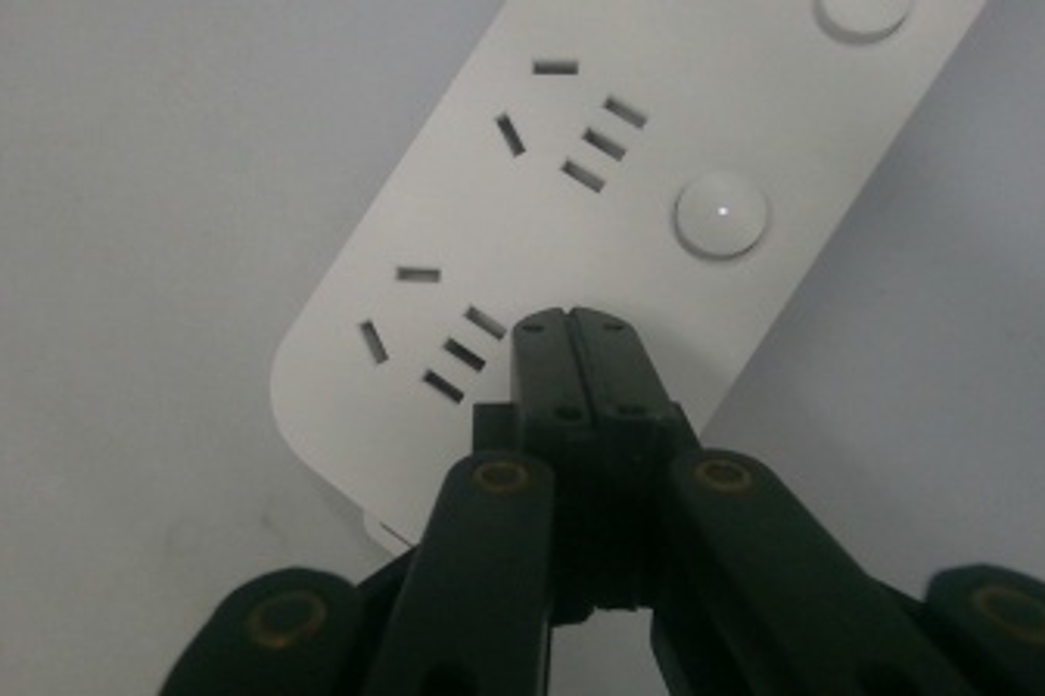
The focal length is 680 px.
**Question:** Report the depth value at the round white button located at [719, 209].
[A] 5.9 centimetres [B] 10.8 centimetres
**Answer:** B

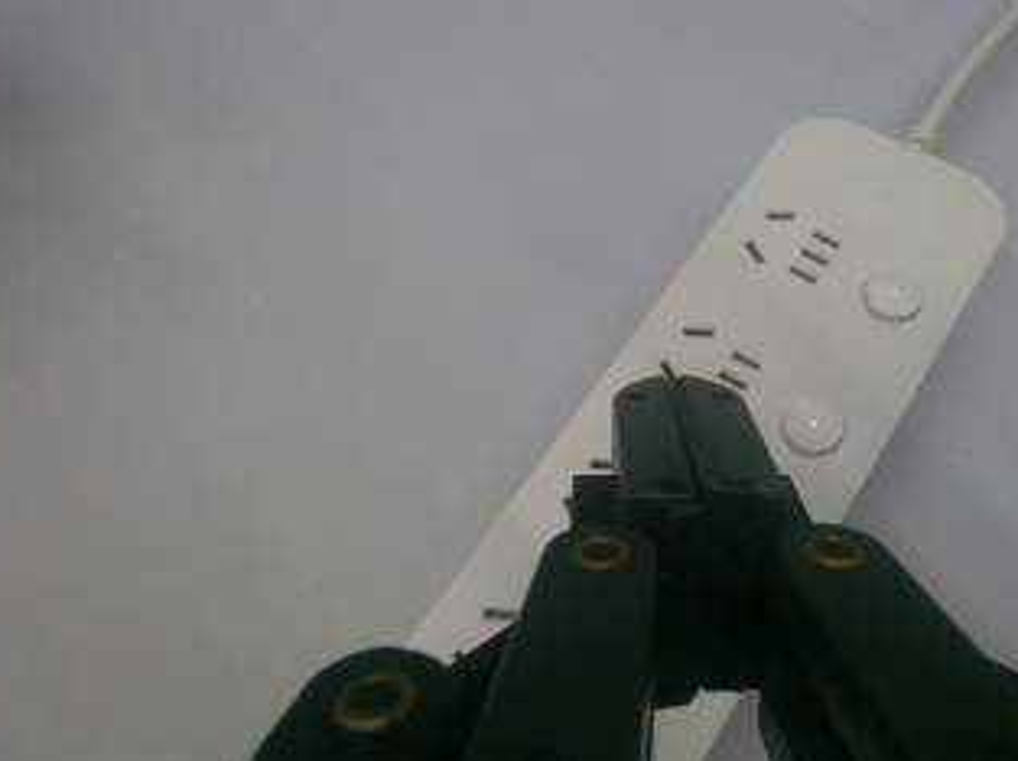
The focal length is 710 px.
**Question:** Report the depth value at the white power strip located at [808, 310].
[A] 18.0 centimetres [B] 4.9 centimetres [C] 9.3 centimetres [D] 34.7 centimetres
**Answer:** A

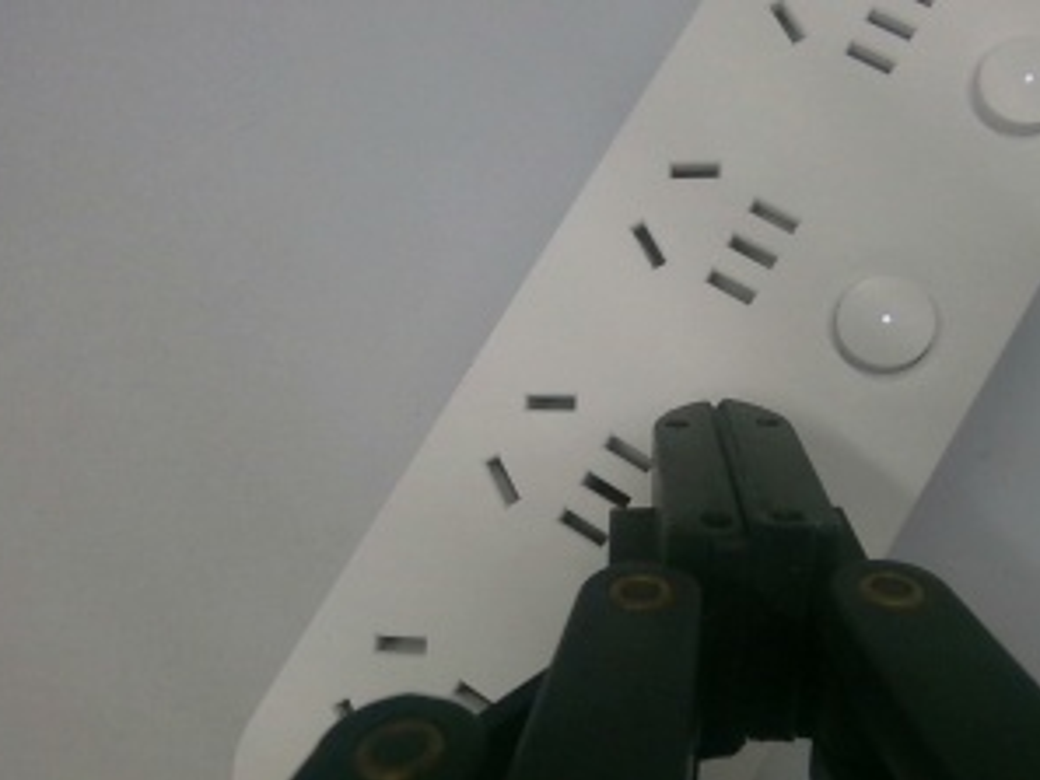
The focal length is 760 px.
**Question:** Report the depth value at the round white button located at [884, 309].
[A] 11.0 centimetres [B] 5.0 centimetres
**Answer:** A

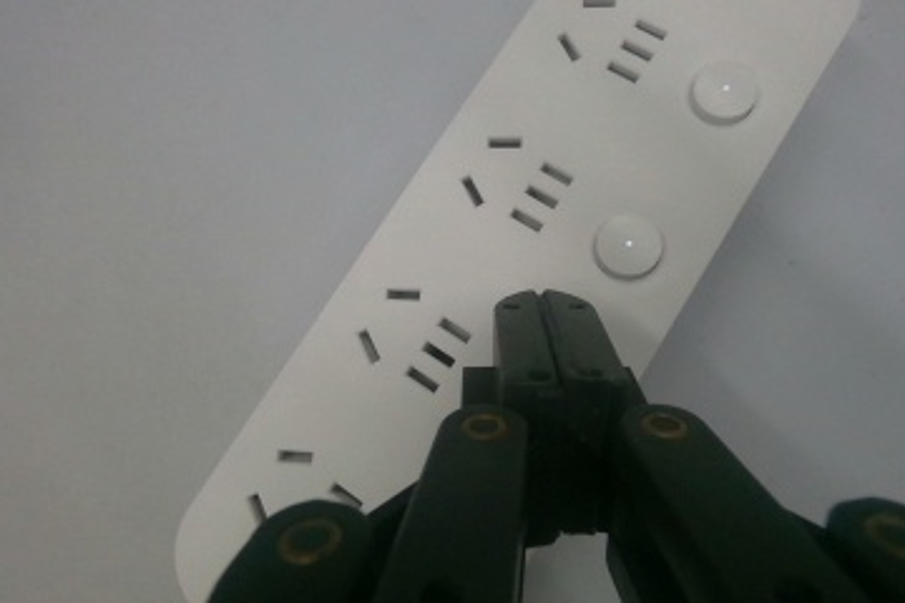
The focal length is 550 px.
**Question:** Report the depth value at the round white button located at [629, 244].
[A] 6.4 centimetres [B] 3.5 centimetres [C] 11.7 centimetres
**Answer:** C

